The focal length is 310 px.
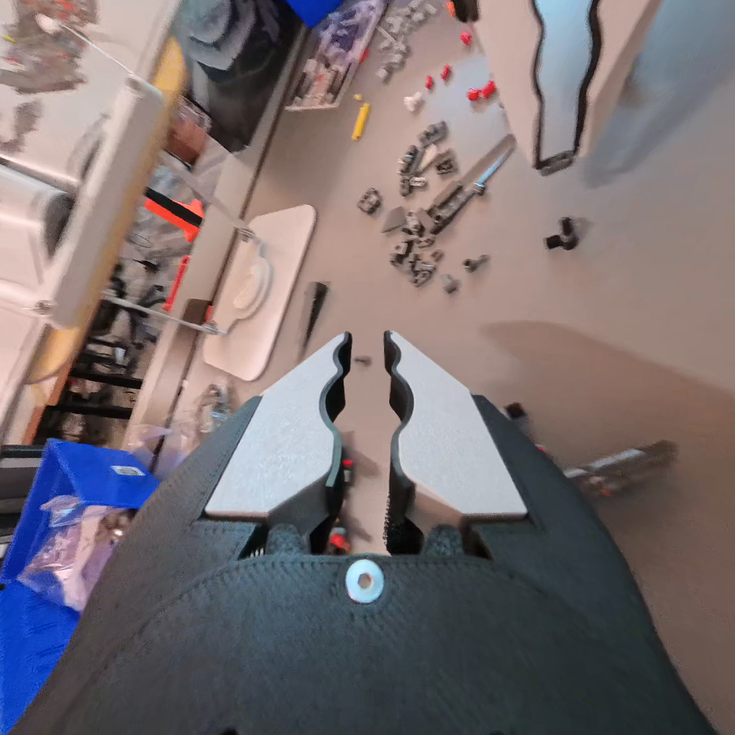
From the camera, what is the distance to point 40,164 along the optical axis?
236mm

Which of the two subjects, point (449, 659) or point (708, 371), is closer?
point (449, 659)

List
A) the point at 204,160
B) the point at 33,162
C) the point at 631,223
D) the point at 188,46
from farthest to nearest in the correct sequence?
the point at 204,160 → the point at 188,46 → the point at 33,162 → the point at 631,223

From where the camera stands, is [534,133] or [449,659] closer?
[449,659]

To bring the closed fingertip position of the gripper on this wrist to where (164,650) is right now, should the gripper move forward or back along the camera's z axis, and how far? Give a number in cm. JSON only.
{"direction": "back", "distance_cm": 10.9}

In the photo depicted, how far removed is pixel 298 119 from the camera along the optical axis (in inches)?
18.08

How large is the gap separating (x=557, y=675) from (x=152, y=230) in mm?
5134

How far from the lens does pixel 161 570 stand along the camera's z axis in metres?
0.054

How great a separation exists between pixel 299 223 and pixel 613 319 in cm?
33.9

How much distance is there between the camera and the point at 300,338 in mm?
315

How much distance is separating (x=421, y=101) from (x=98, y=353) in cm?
470.5

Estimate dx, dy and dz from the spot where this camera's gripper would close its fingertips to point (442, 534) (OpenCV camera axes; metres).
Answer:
(0.014, 0.047, -0.093)

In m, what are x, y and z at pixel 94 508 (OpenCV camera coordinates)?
(-0.305, 0.157, 0.344)

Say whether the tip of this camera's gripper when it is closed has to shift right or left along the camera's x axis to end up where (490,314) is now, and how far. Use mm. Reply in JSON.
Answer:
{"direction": "right", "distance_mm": 83}

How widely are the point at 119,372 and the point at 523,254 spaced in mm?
4090

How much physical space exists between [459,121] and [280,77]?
47.3cm

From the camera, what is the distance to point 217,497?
66 mm

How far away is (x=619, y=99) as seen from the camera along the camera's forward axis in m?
0.191

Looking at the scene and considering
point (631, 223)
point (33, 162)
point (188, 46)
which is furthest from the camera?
point (188, 46)

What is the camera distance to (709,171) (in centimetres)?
15.6

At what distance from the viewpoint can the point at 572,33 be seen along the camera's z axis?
221 mm

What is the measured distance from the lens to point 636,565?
0.450 ft

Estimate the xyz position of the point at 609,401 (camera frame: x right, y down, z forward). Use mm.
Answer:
(123, 17, 157)

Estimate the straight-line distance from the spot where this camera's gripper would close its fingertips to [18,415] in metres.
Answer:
1.933

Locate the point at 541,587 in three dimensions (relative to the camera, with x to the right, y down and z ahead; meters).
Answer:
(0.029, 0.037, 0.052)

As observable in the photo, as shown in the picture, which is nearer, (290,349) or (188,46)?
(290,349)
